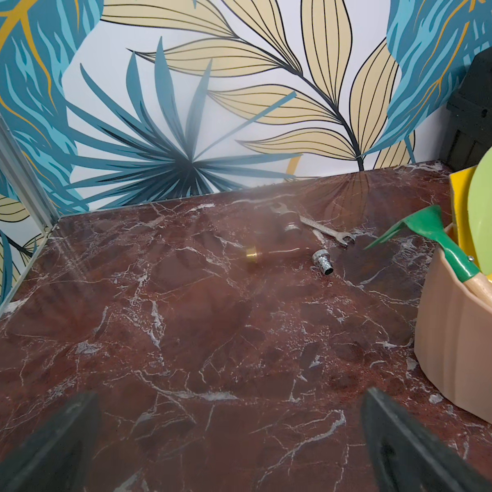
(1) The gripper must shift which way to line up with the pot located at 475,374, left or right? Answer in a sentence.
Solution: For alignment with the pot located at 475,374, the direction of travel is right.
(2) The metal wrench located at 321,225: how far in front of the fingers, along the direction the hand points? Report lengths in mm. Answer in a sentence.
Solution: In the pointing direction, the distance still to close between the jaws and the metal wrench located at 321,225 is 342 mm.
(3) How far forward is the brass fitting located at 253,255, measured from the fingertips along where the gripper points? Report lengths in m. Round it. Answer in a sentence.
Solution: The axial distance from the jaws to the brass fitting located at 253,255 is 0.27 m.
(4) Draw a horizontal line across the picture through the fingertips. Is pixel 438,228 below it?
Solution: No.
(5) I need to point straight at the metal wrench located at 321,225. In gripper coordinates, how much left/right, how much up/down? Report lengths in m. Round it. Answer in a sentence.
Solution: The alignment correction needed for the metal wrench located at 321,225 in the gripper's frame is 0.15 m right and 0.08 m down.
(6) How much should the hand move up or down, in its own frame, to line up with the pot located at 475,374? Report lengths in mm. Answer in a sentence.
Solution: The TCP, moving up or down in the gripper's frame to center on the pot located at 475,374, needs to go 84 mm down.
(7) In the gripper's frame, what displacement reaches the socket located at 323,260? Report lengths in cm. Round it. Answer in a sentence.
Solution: The fingertips will meet the socket located at 323,260 after a gripper-frame move of 13 cm right, 10 cm down and 26 cm forward.
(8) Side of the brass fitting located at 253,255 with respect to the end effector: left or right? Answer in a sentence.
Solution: With the gripper as reference, the brass fitting located at 253,255 sits to the right.
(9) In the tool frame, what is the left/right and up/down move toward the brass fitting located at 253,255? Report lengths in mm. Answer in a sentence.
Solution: To center the brass fitting located at 253,255 on the tool axis, the gripper moves 35 mm right and 97 mm down.
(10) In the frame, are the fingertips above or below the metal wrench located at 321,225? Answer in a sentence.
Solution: In the frame, the fingertips are below the metal wrench located at 321,225.
